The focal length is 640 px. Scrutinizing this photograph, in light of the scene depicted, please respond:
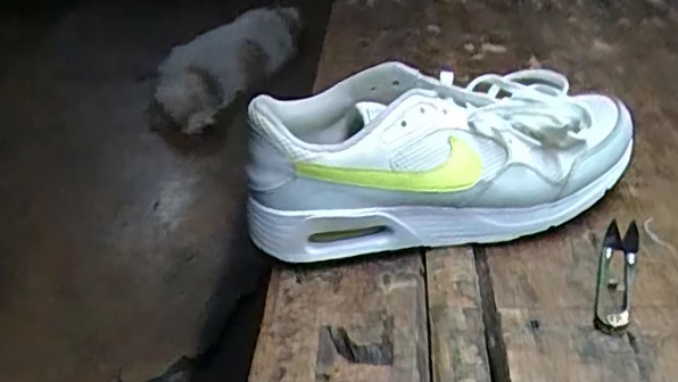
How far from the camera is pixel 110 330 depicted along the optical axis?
4.644 ft

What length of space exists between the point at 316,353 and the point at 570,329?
0.147 metres

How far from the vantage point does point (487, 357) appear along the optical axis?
361 mm

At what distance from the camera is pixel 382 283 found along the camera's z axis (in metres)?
0.406

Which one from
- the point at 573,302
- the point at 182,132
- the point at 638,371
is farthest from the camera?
the point at 182,132

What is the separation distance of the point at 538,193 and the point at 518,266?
0.049m

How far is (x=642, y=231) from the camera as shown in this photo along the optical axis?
1.418 ft

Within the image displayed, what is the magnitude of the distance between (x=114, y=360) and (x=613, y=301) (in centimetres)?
128.8

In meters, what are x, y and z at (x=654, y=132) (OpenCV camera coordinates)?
(0.263, -0.049, 0.533)

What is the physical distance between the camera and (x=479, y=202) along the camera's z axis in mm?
410

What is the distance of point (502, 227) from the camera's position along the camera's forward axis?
420mm

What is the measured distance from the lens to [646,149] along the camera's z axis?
1.681ft

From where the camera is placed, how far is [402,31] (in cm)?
73.6

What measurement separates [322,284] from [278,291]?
2.9cm

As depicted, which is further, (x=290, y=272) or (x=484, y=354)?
(x=290, y=272)

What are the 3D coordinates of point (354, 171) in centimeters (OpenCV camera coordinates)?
(0.9, -1.2, 38.8)

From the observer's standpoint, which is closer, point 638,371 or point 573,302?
point 638,371

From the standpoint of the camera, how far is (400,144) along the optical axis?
39.0 centimetres

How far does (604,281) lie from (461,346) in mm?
105

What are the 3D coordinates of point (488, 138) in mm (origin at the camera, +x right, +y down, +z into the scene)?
(96, -34, 409)

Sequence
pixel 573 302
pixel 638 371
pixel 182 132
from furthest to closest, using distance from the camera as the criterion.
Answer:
pixel 182 132 → pixel 573 302 → pixel 638 371

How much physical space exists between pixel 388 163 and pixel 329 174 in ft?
0.120

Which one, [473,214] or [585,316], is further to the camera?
[473,214]
